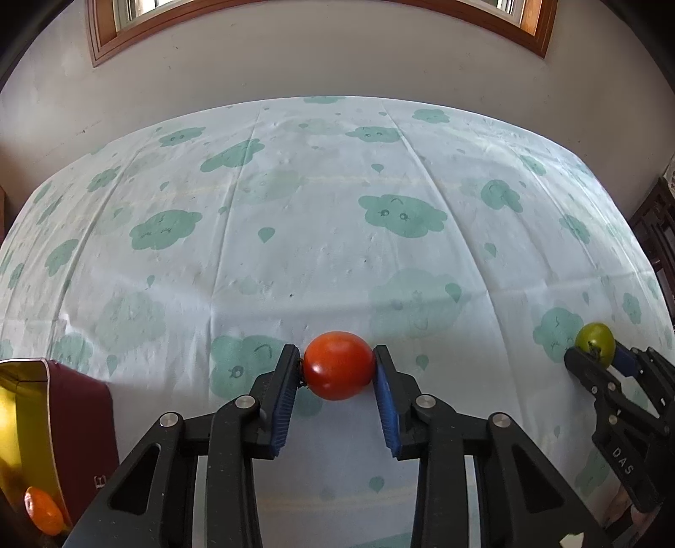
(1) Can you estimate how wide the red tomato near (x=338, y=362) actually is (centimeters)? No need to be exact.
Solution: 3 centimeters
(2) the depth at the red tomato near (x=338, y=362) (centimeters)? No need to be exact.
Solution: 10 centimeters
